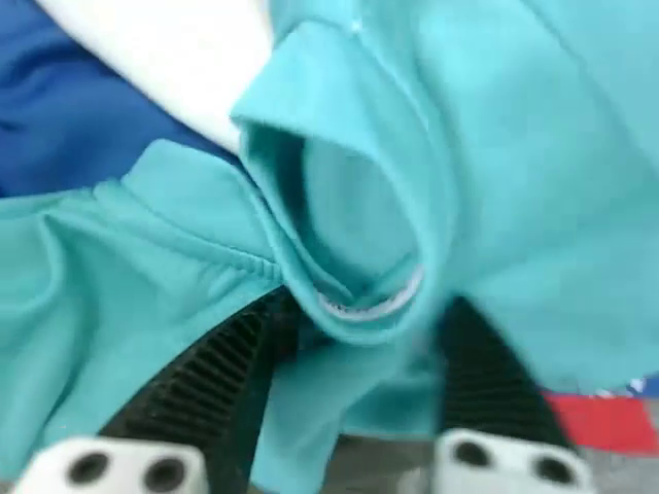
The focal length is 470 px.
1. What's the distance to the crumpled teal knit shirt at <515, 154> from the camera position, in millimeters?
Roughly 118 mm.
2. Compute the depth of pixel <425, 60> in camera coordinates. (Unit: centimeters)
Roughly 11.5 cm.
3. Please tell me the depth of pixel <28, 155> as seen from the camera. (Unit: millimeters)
Roughly 142 mm.
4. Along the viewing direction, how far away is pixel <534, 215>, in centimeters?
Roughly 12.1 cm.
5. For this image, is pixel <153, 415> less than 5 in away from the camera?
Yes.
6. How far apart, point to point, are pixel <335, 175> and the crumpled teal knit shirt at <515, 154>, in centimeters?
Roughly 4.5 cm.
